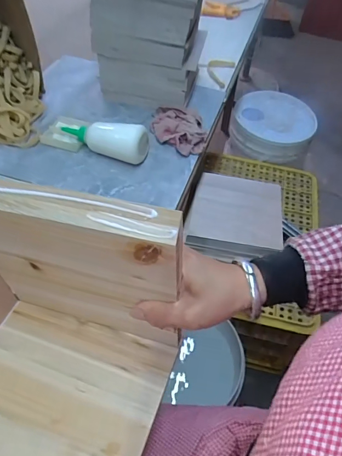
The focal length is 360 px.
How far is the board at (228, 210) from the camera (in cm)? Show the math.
Edge pixels: (187, 217), (282, 217)
Physical size ≈ 20.2 cm
Size in the image = 282 − 187 = 95 px
Depth = focal length × physical size ÷ size in the image = 360 × 20.2 ÷ 95 = 76.5 cm
